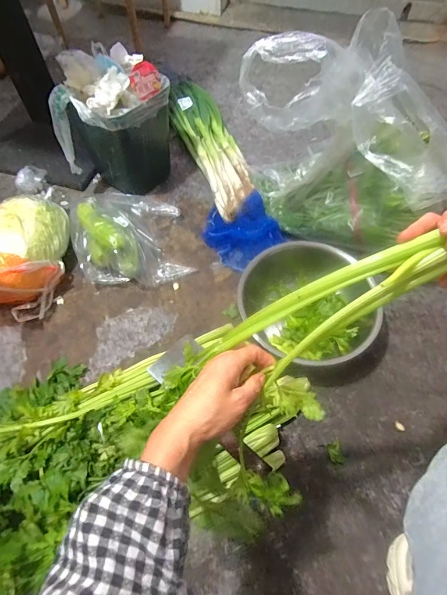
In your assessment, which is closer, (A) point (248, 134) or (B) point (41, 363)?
(B) point (41, 363)

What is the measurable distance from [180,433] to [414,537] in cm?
31.0

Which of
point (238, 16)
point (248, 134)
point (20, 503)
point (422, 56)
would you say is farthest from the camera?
point (238, 16)

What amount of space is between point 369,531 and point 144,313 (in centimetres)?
65.1

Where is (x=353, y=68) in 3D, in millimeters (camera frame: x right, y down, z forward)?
(241, -427, 648)

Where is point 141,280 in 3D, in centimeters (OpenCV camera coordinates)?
(-21.0, -4.4, 88.6)

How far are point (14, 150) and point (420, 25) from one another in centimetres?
197.6

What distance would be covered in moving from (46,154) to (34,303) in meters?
0.560

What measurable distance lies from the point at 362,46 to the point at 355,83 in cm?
6.2

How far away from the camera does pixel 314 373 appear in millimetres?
780

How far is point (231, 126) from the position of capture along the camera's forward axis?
127.0 cm

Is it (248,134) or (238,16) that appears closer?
(248,134)

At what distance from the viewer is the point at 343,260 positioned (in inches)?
33.42

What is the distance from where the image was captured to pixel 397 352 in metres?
0.811

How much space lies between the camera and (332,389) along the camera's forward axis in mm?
771

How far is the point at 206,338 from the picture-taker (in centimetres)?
76.9

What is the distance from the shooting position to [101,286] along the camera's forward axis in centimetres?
90.2

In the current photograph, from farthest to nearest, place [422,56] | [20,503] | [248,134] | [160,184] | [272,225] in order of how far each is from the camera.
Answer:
[422,56] → [248,134] → [160,184] → [272,225] → [20,503]

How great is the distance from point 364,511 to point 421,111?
75.6cm

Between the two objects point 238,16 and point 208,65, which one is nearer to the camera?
point 208,65

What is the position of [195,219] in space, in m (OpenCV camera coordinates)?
(-0.083, -0.231, 1.024)

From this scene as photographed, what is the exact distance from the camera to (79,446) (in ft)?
2.070

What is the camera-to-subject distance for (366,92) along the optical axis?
2.100 ft
